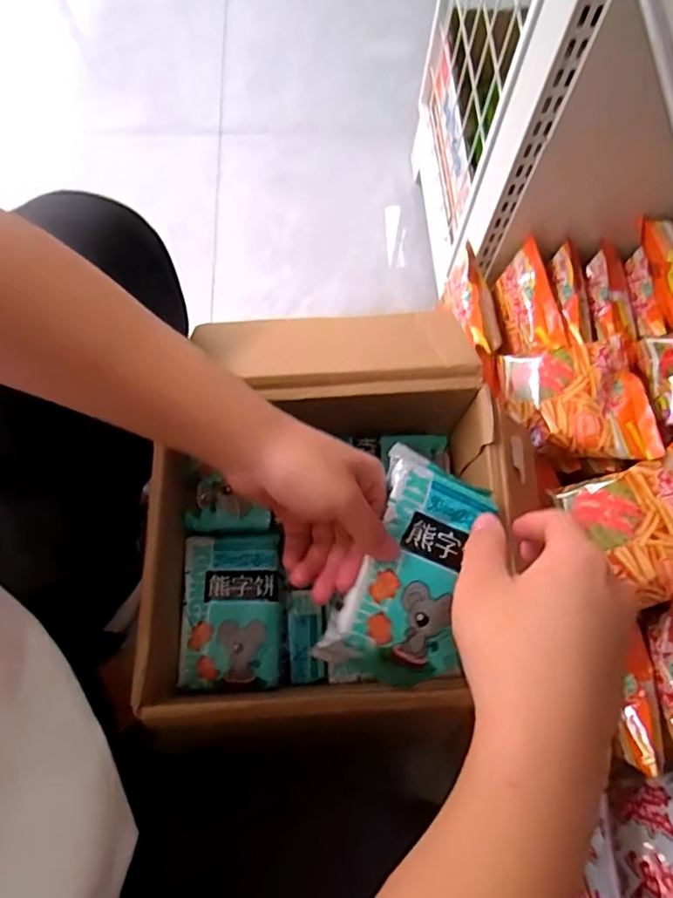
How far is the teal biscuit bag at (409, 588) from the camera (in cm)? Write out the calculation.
Edges: (452, 475), (374, 679)
Real span ≈ 15.4 cm
Span in pixels = √((452 - 374)² + (679 - 475)²) = 218 px
Focal length ≈ 570 px
Distance from the camera = focal length · real span / span in pixels = 570 · 15.4 / 218 = 40.3 cm
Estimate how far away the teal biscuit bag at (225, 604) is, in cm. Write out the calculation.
Edges: (231, 536), (231, 690)
Real span ≈ 14.1 cm
Span in pixels = 690 - 536 = 154 px
Distance from the camera = focal length · real span / span in pixels = 570 · 14.1 / 154 = 52.2 cm
